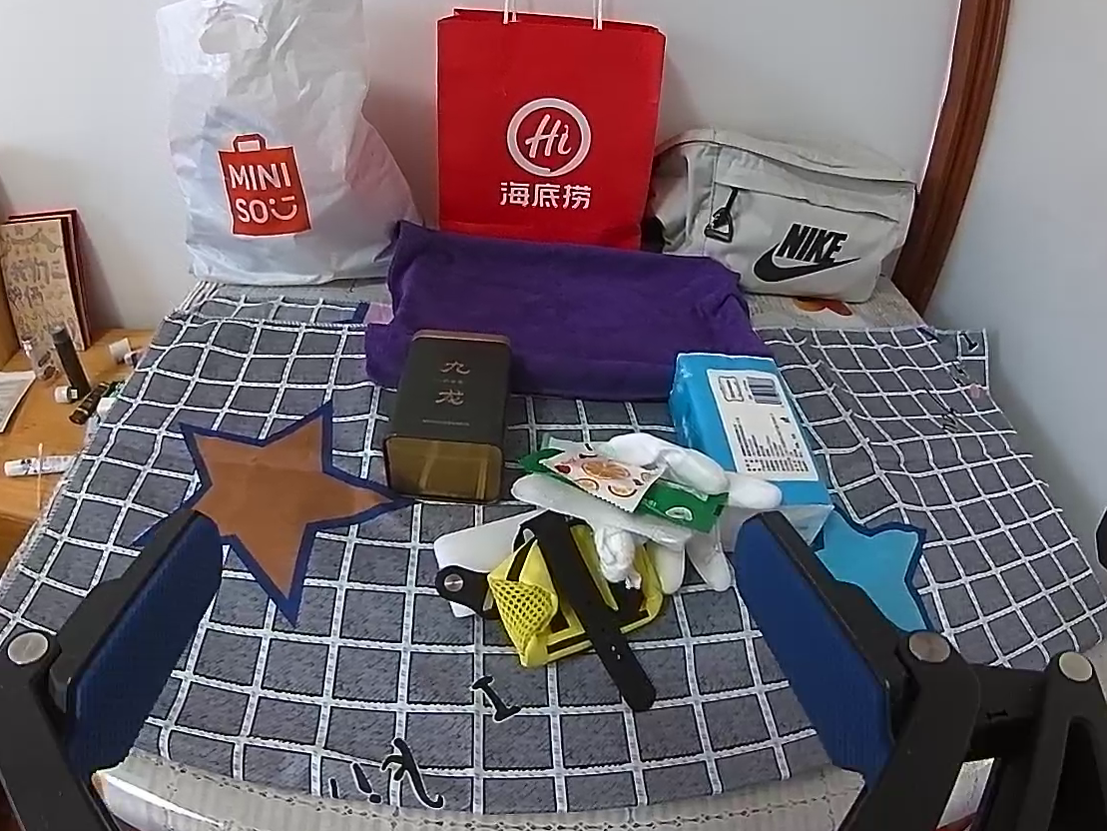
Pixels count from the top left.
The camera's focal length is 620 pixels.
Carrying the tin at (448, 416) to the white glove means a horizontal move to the right in the frame.
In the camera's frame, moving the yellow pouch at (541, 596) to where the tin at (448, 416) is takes 5.4 cm to the left, 8.8 cm up and 9.4 cm forward.
